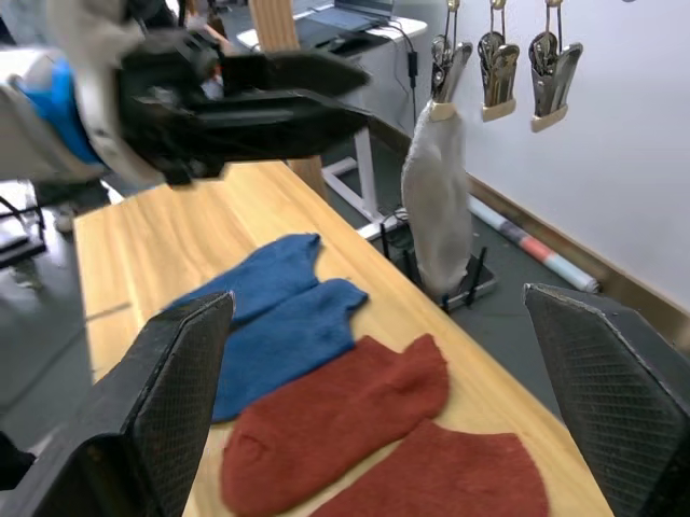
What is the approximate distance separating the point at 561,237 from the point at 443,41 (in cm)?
111.0

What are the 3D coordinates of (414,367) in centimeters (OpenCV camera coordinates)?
(5.4, 8.9, 32.6)

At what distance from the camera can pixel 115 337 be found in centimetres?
41.1

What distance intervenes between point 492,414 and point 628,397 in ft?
0.843

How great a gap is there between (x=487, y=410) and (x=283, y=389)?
156 mm

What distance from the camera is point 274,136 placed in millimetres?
182

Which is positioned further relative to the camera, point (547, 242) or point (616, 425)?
point (547, 242)

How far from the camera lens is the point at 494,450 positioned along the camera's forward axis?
27.4 cm

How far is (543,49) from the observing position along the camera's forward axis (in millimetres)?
217

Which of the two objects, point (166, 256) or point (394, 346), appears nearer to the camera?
point (394, 346)

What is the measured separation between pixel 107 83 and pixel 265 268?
0.287 meters

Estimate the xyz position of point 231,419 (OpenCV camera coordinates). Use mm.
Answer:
(-90, 131, 329)

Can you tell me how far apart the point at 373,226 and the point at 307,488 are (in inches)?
44.98

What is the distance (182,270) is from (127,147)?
0.304 m

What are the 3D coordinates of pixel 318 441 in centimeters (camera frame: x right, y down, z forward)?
(-1.9, 13.4, 29.9)

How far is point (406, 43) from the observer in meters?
1.095

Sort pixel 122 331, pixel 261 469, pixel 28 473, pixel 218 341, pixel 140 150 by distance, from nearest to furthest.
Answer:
pixel 28 473 < pixel 218 341 < pixel 140 150 < pixel 261 469 < pixel 122 331

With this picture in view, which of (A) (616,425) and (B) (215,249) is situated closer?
(A) (616,425)

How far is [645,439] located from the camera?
0.064 m

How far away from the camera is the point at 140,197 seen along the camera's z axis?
605mm

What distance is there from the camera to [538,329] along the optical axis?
0.099m

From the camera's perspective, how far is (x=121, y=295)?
0.455 metres

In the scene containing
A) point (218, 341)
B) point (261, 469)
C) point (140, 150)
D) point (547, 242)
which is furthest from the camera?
point (547, 242)
